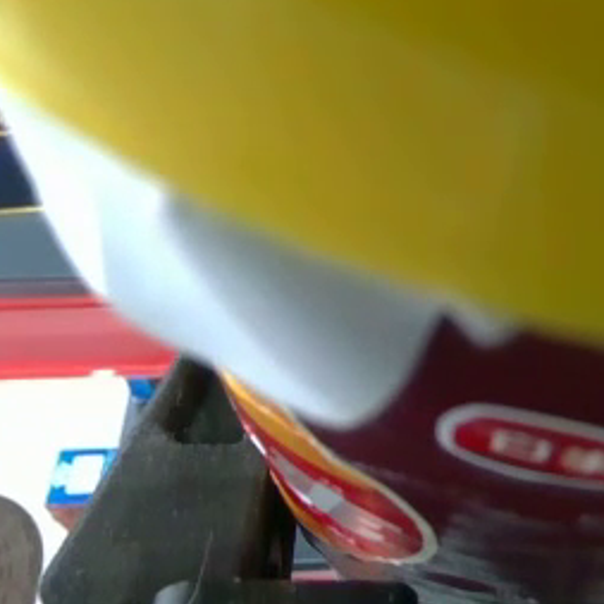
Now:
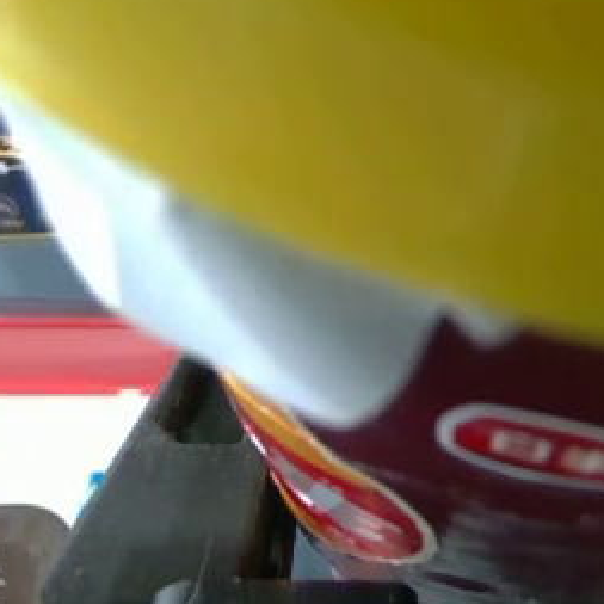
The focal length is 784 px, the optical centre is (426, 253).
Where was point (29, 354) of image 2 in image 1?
out of view
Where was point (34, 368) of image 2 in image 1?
out of view
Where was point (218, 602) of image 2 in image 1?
on the gripper
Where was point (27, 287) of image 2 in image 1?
out of view
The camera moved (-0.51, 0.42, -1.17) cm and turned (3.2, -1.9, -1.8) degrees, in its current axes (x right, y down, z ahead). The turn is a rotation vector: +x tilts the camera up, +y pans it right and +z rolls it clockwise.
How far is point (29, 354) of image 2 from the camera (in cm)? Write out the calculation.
Same point in image 1: out of view, so can't triangulate
Depth ≈ 36.2 cm
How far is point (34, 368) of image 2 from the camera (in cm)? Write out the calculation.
Same point in image 1: out of view, so can't triangulate
Depth ≈ 36.5 cm
